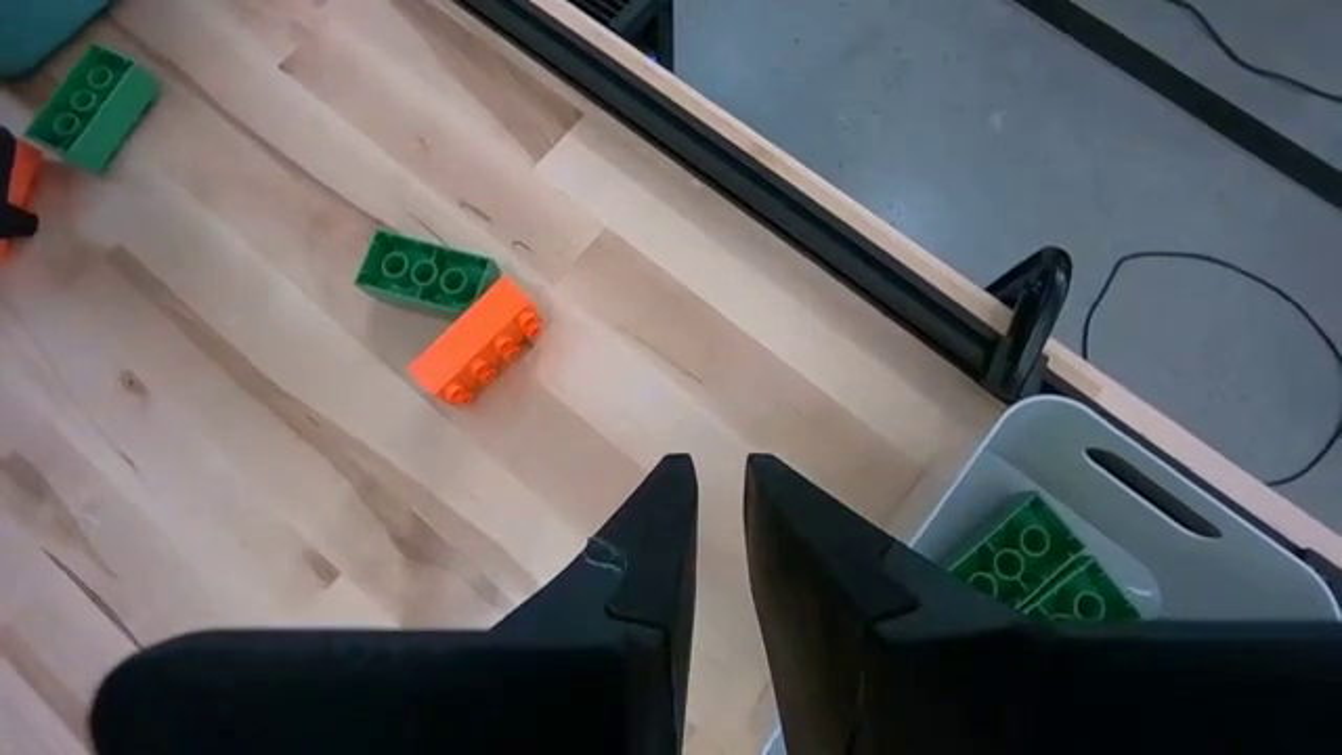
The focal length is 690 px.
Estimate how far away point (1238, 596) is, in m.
0.28
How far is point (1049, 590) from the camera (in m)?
0.30
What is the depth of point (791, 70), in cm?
133.5
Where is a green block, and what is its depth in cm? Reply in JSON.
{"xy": [95, 108], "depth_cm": 36.7}
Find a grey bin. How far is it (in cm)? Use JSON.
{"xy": [1189, 575], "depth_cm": 29.3}
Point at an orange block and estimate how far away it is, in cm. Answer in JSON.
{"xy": [472, 353], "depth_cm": 32.1}
